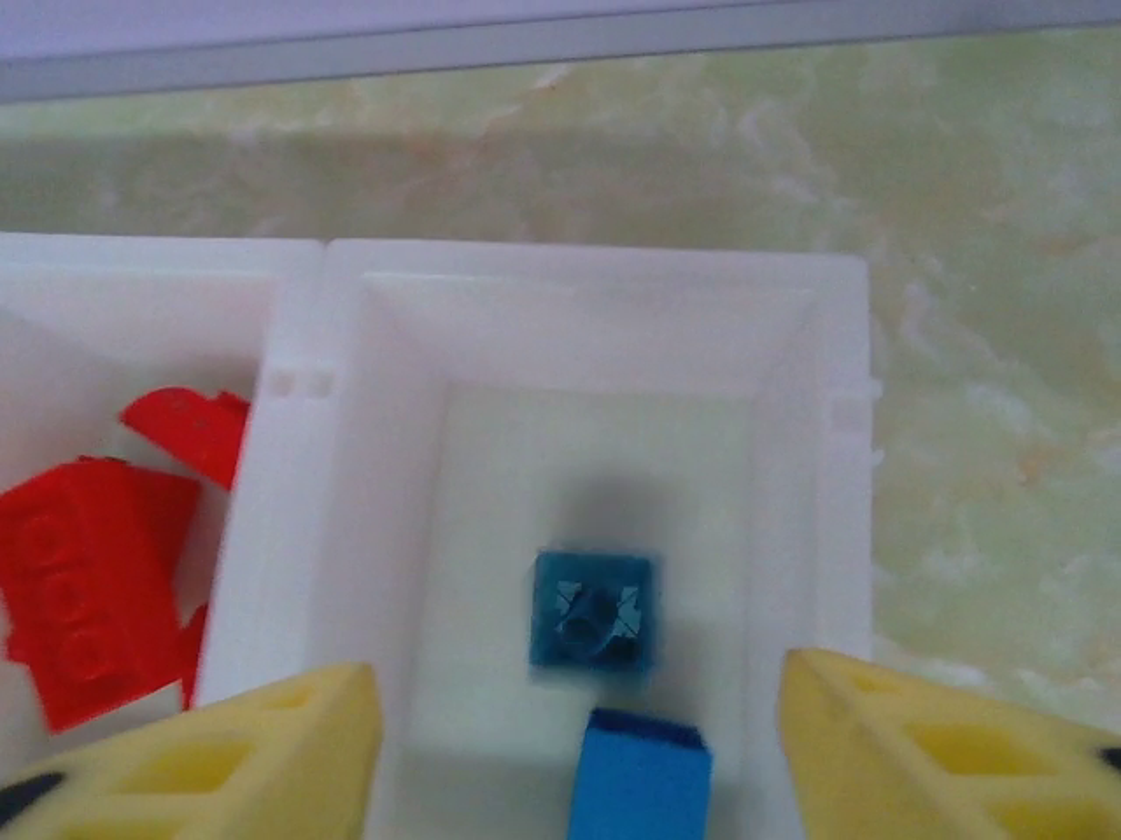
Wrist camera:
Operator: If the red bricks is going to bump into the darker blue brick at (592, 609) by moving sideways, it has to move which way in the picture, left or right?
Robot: right
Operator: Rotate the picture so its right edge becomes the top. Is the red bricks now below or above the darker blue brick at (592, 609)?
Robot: below
